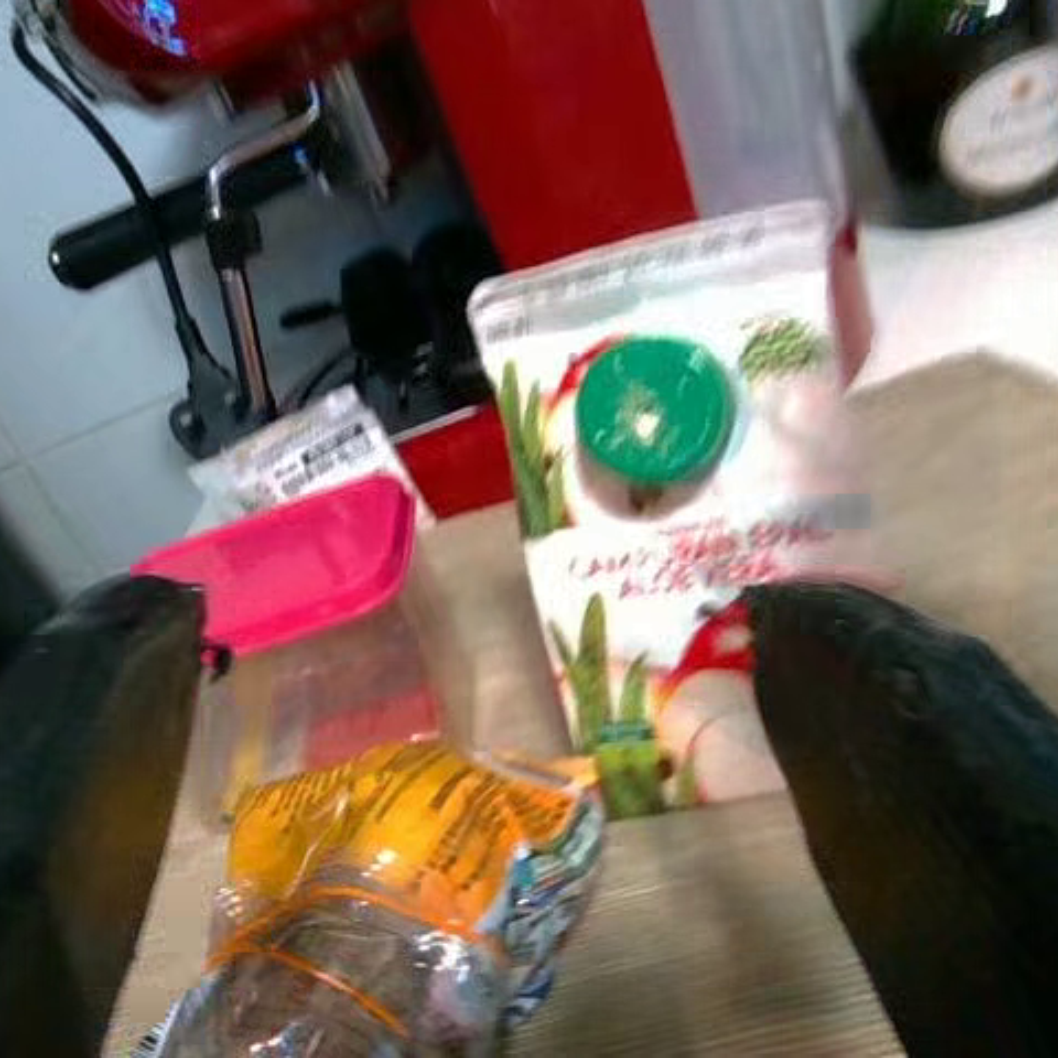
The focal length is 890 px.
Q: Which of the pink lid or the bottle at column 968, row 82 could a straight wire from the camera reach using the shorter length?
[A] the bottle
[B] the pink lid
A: [B]
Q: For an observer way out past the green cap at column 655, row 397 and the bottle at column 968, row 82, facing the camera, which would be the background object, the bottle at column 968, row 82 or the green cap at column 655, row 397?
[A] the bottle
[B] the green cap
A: [B]
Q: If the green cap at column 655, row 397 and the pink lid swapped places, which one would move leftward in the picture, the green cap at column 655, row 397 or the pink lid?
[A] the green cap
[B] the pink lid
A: [A]
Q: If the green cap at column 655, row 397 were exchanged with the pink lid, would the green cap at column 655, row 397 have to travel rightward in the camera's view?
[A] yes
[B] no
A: [B]
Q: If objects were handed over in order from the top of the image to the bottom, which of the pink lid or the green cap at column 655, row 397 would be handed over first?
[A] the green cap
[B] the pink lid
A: [A]
